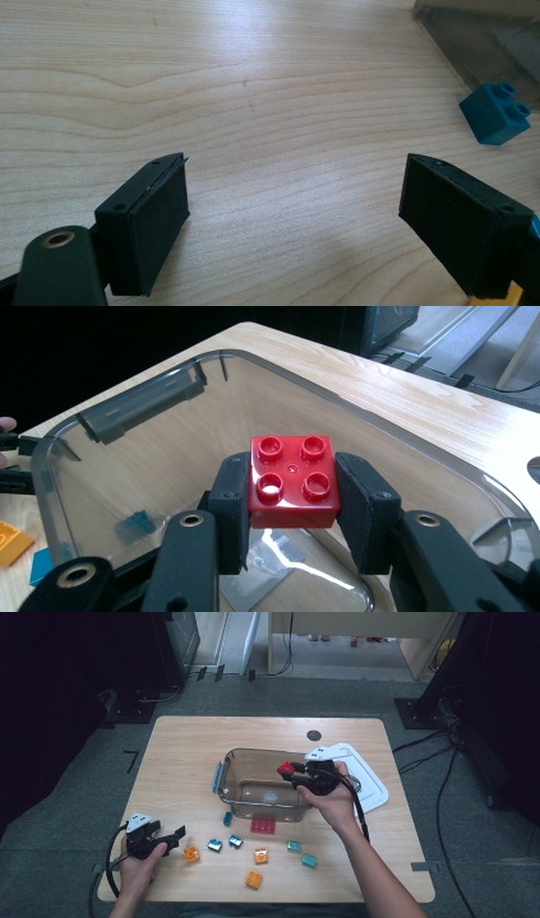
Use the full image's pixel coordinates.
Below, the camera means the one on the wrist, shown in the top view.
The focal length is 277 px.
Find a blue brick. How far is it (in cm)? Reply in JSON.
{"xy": [495, 113], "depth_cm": 15.4}
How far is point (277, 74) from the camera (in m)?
0.155
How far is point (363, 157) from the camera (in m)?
0.138
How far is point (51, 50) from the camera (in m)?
0.131
